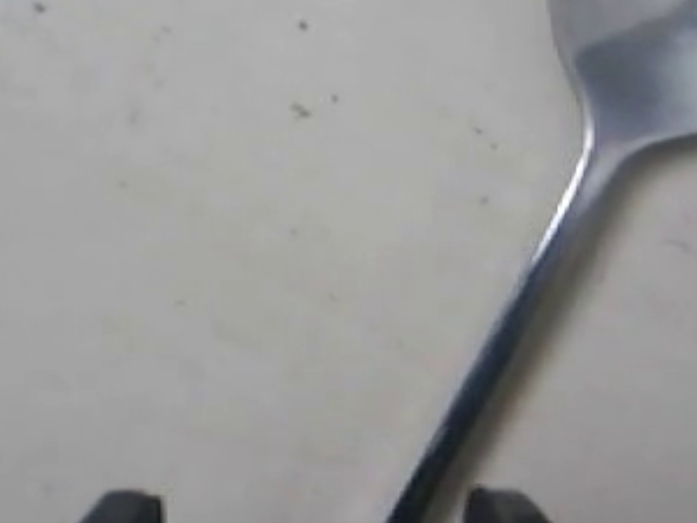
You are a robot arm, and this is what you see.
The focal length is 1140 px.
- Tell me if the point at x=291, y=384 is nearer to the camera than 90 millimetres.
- no
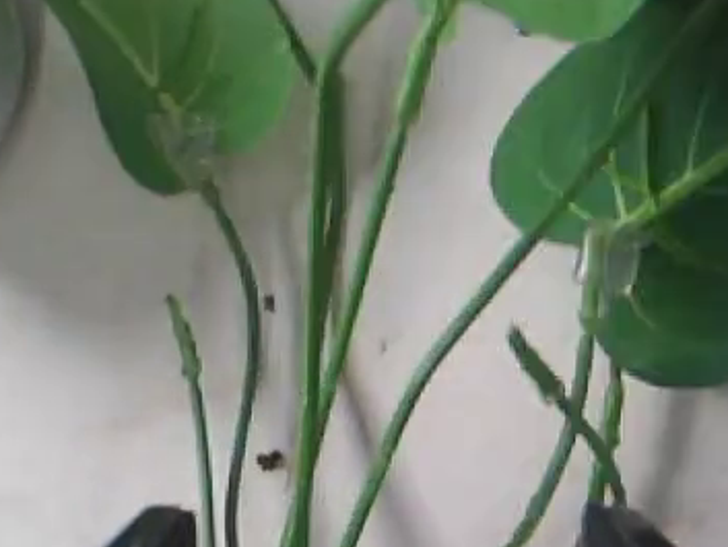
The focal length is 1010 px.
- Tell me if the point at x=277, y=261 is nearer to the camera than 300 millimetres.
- yes
